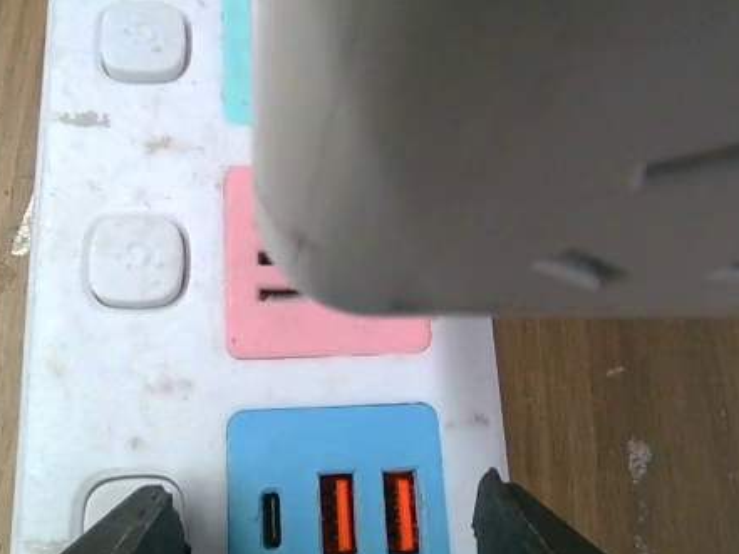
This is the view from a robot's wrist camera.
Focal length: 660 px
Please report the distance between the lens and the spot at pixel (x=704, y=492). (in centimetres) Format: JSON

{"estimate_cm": 14.0}

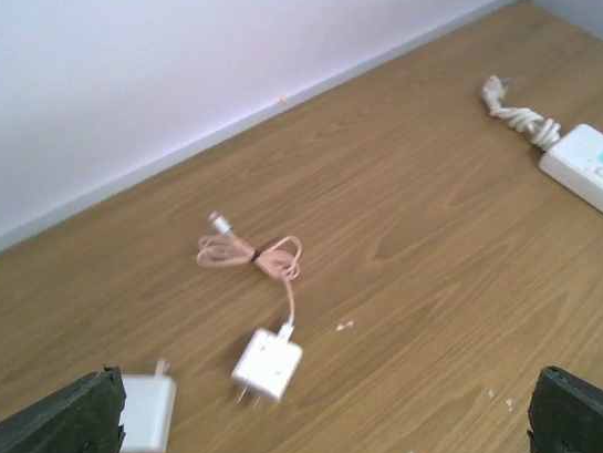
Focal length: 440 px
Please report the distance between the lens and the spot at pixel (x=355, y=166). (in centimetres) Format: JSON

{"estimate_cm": 49.5}

